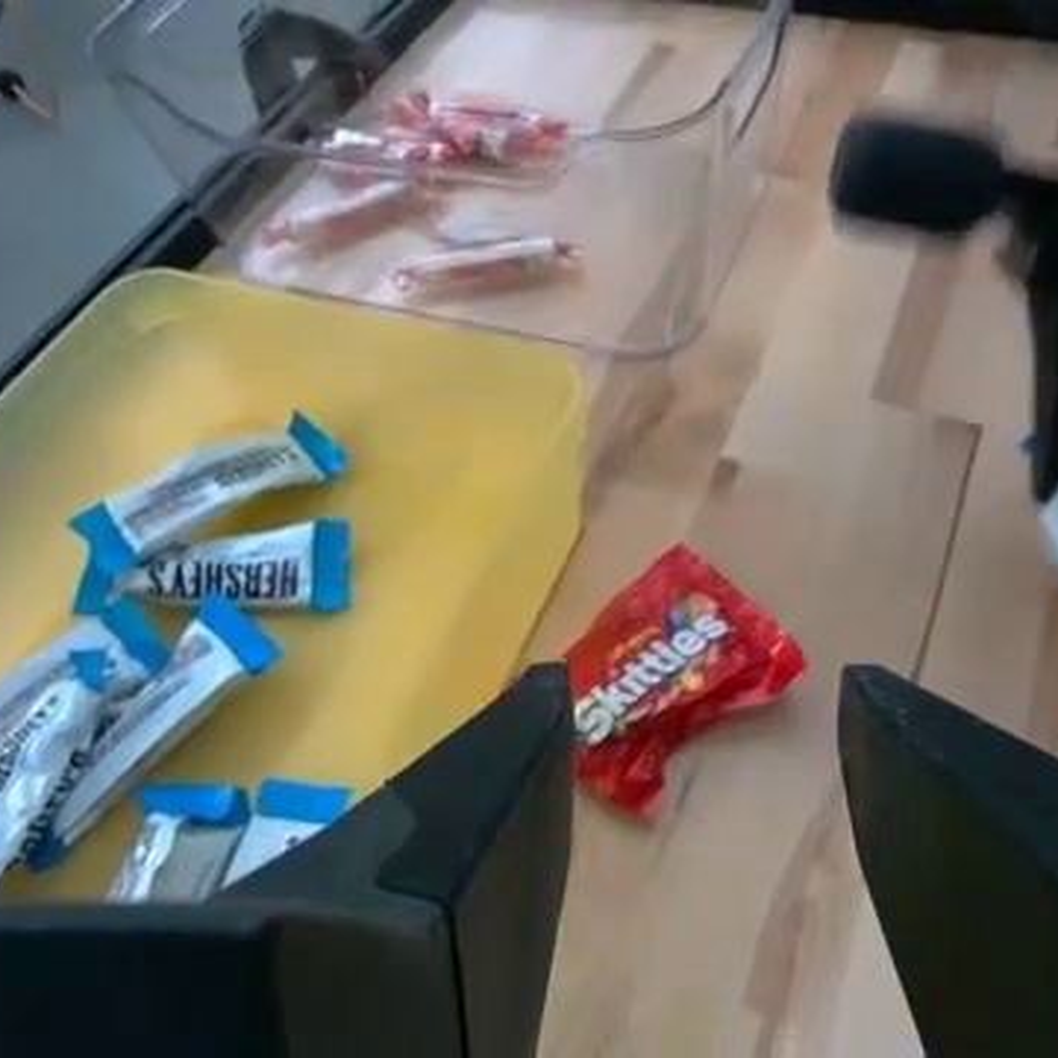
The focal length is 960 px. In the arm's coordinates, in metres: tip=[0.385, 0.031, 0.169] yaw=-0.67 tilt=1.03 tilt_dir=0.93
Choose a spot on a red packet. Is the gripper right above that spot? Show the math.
Red packet: pixel (683, 659)
Going straight down, the gripper lands at: (704, 1030)
Offset right in the image ≈ -0.001 m
Offset up in the image ≈ 0.098 m
Image right, in the arm's axes = (cos(yaw), sin(yaw)) = (cos(-0.67), sin(-0.67)) = (0.784, -0.621)
Image up, in the arm's axes = (-sin(yaw), cos(yaw)) = (0.621, 0.784)
Move = offset right * image right + offset up * image up = -0.001 * (0.784, -0.621) + 0.098 * (0.621, 0.784) = (0.060, 0.077) m
New position = tip + move = (0.385, 0.031) + (0.060, 0.077) = (0.445, 0.108) m
Length of the move = sqrt(0.060^2 + 0.077^2) = 0.098 m
Lined up (within 0.02 m)? 0.098 >= 0.02, so no
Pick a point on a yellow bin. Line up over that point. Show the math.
Yellow bin: pixel (186, 365)
Going straight down, the gripper lands at: (704, 1030)
Offset right in the image ≈ -0.186 m
Offset up in the image ≈ 0.227 m
Image right, in the arm's axes = (cos(yaw), sin(yaw)) = (cos(-0.67), sin(-0.67)) = (0.784, -0.621)
Image up, in the arm's axes = (-sin(yaw), cos(yaw)) = (0.621, 0.784)
Move = offset right * image right + offset up * image up = -0.186 * (0.784, -0.621) + 0.227 * (0.621, 0.784) = (-0.005, 0.293) m
New position = tip + move = (0.385, 0.031) + (-0.005, 0.293) = (0.380, 0.324) m
Length of the move = sqrt((-0.005)^2 + 0.293^2) = 0.293 m
Lined up to begin with (within 0.02 m)? 0.293 >= 0.02, so no
